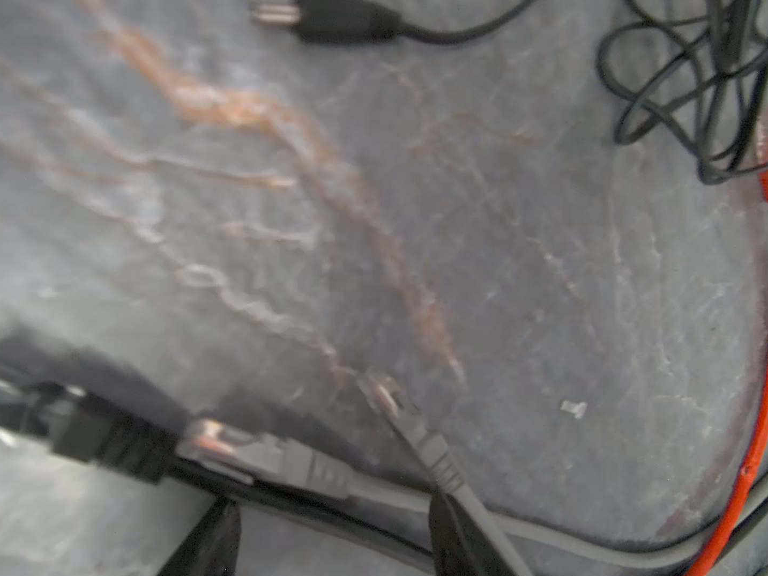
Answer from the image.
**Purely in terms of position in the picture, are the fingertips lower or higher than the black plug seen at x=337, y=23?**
lower

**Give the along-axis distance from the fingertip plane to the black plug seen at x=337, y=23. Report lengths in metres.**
0.04 meters

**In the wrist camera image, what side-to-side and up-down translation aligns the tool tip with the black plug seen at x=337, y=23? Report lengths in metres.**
0.00 meters to the right, then 0.10 meters up

